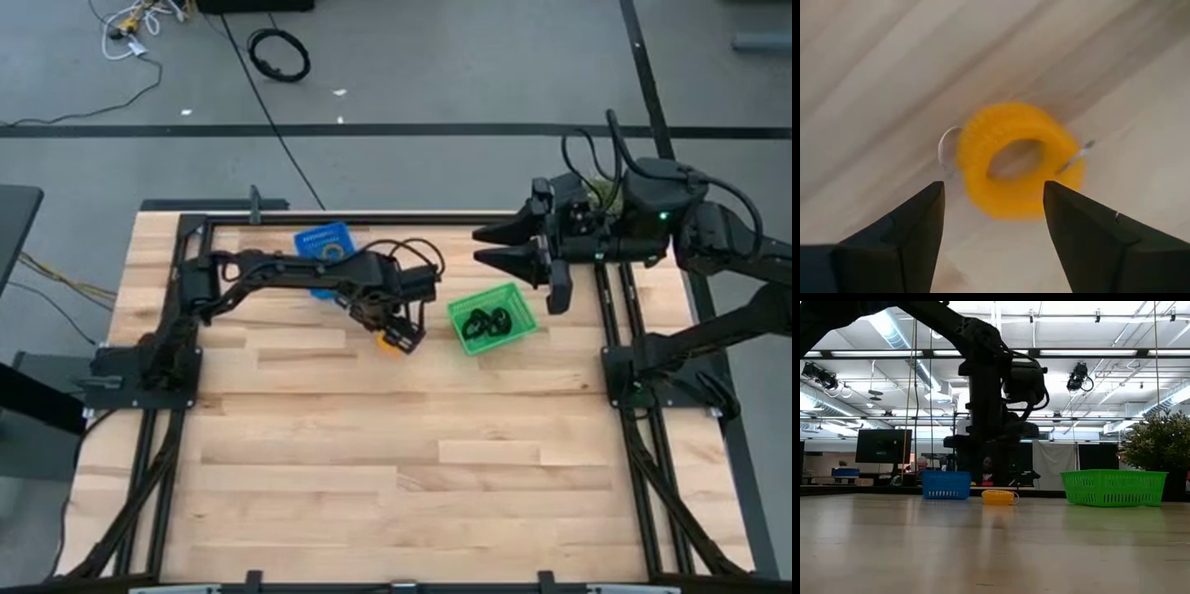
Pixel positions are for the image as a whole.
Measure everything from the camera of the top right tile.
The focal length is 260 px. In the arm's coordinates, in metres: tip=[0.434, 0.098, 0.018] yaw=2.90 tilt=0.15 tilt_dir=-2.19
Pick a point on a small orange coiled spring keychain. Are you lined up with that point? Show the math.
Small orange coiled spring keychain: at (1018, 159)
Where the gripper would land: (992, 182)
Gap right in the image ≈ 0.014 m
Gap up in the image ≈ 0.010 m
Image right, in the arm's axes = (cos(yaw), sin(yaw)) = (cos(2.90), sin(2.90)) = (-0.971, 0.239)
Image up, in the arm's axes = (-sin(yaw), cos(yaw)) = (-0.239, -0.971)
Move = gap right × image right + gap up × image up = 0.014 × (-0.971, 0.239) + 0.010 × (-0.239, -0.971) = (-0.016, -0.006) m
Target = tip + move = (0.434, 0.098) + (-0.016, -0.006) = (0.418, 0.092) m
Distance to move = √((-0.016)² + (-0.006)²) = 0.017 m
Lined up (within 0.02 m)? 0.017 < 0.02, so yes
